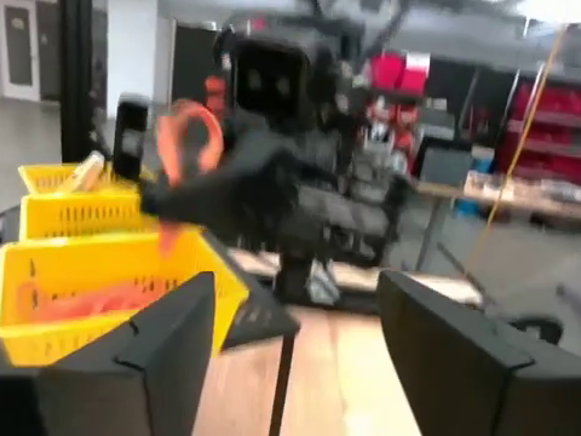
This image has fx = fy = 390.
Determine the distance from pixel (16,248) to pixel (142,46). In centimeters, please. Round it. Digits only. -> 499
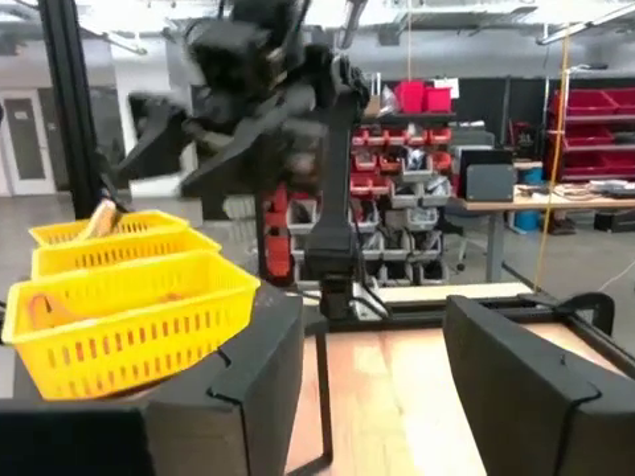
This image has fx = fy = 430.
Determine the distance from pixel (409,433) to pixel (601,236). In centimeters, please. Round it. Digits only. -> 467
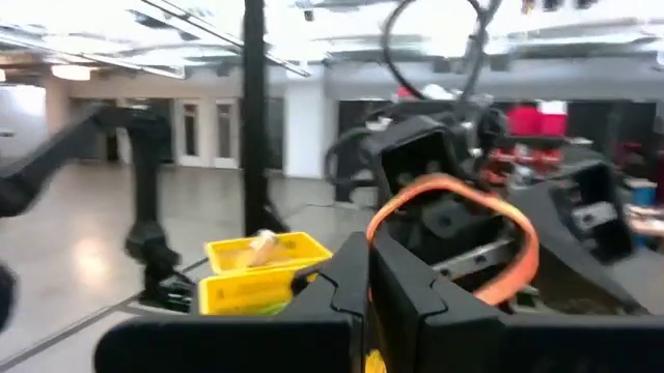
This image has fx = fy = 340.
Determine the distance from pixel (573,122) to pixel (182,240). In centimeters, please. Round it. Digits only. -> 457
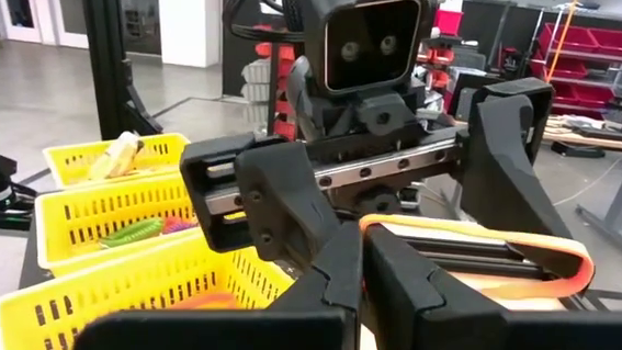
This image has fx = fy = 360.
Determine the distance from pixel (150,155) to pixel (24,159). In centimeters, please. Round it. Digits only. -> 266
